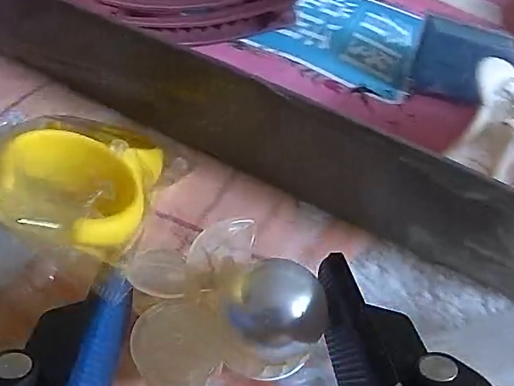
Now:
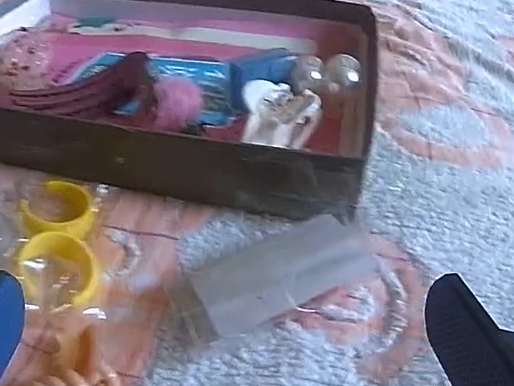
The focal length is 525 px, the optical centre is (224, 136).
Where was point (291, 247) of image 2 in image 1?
[487, 351]
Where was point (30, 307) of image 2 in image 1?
hidden
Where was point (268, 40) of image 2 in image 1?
out of view
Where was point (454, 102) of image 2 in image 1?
out of view
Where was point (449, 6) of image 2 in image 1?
out of view
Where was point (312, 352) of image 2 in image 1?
out of view
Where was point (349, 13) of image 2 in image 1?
out of view
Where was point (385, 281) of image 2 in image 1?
out of view
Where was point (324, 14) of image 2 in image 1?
out of view
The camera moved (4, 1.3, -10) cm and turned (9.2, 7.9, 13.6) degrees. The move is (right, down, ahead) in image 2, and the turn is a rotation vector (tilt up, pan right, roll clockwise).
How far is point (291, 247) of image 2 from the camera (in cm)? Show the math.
Match in image 1: (487, 351)
Lens distortion: too large to triangulate
Depth by eye ≈ 22.0 cm
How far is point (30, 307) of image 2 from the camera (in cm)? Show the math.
Match in image 1: hidden, so can't triangulate
Depth by eye ≈ 20.8 cm
